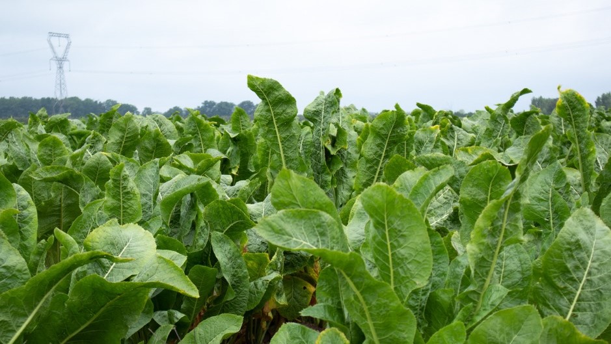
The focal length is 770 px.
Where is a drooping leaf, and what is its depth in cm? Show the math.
Position in the image: (121, 248)
Opposite edges: (84, 248), (155, 250)
Size in the image = √((155 - 84)² + (250 - 248)²) = 71 px
Real size ≈ 18.1 cm
Depth = focal length · real size / size in the image = 770 · 18.1 / 71 = 196.3 cm
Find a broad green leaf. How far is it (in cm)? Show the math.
Position in the image: (397, 239)
Opposite edges: (379, 183), (412, 289)
Size in the image = √((412 - 379)² + (289 - 183)²) = 111 px
Real size ≈ 25.3 cm
Depth = focal length · real size / size in the image = 770 · 25.3 / 111 = 175.5 cm
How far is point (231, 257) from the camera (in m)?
2.366
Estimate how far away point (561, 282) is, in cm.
189.8
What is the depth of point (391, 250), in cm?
178.4
